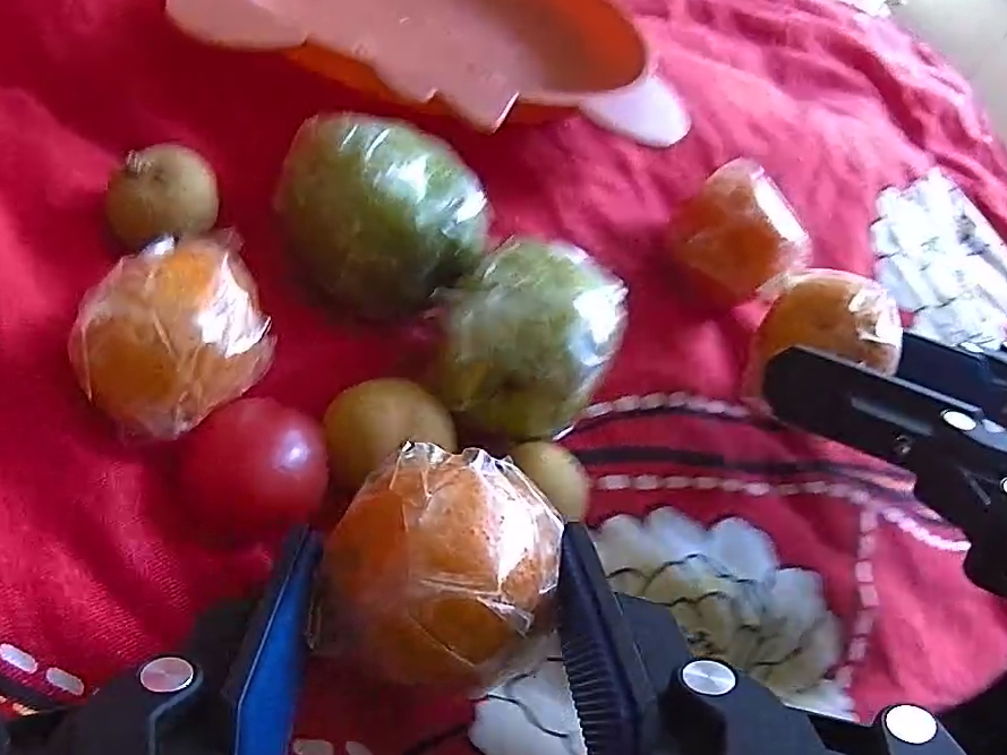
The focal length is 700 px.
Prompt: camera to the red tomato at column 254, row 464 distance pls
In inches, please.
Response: Close to 4.9 in.

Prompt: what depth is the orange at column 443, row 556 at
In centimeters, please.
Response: 9.9 cm.

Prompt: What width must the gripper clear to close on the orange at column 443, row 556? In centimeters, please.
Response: Best guess: 3.9 cm.

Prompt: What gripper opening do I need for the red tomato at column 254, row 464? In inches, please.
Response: Roughly 1.1 in.

